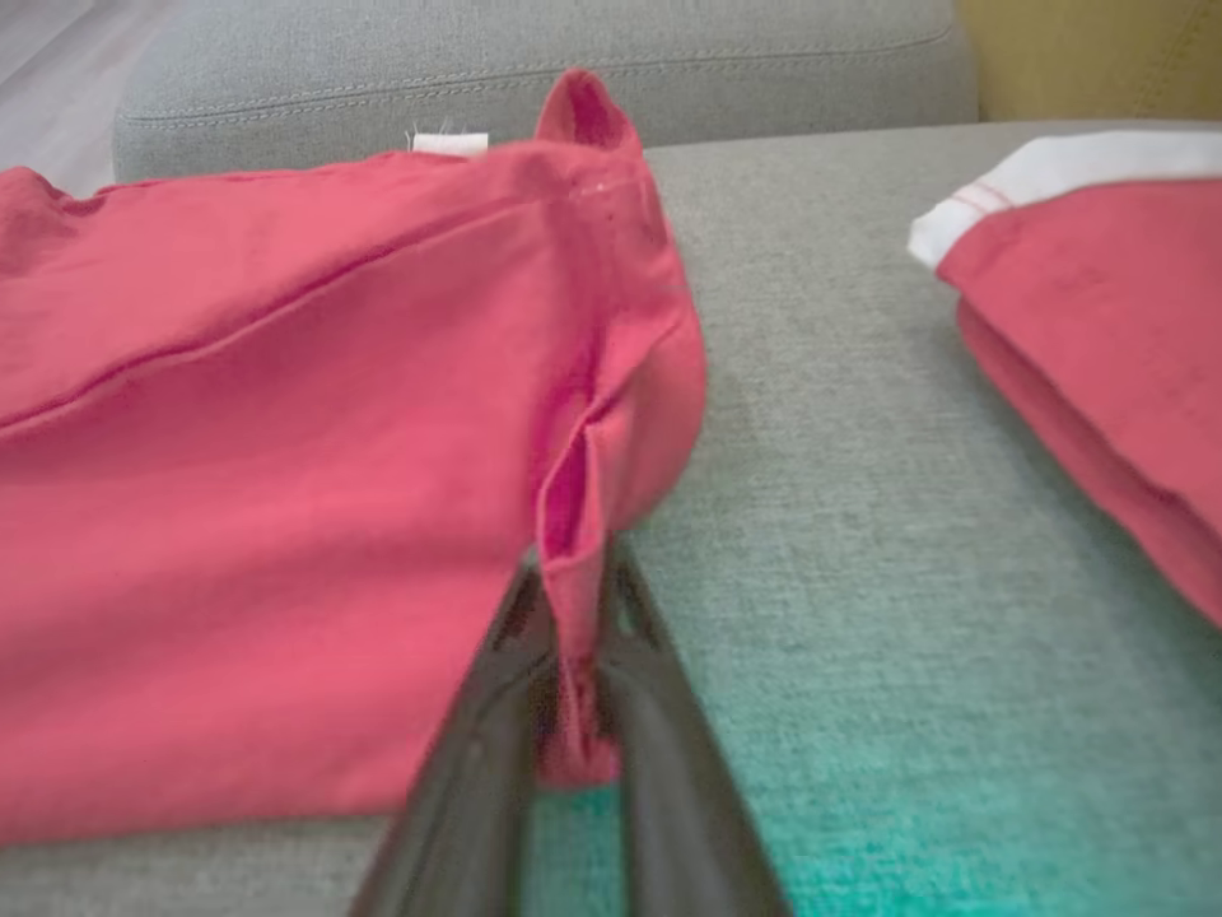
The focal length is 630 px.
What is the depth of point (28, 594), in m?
0.104
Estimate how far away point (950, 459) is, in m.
0.114
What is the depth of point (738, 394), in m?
0.127
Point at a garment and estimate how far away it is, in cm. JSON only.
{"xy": [1160, 259], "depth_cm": 10.1}
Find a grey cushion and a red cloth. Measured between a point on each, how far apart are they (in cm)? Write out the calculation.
Grey cushion: pixel (283, 84), depth: about 35.2 cm
Red cloth: pixel (232, 403), depth: about 12.1 cm
Offset across the image: about 24.3 cm
Depth offset = 35.2 - 12.1 = 23.1 cm
Distance = sqrt(offset across the image^2 + depth offset^2) = sqrt(24.3^2 + 23.1^2) = 33.5 cm
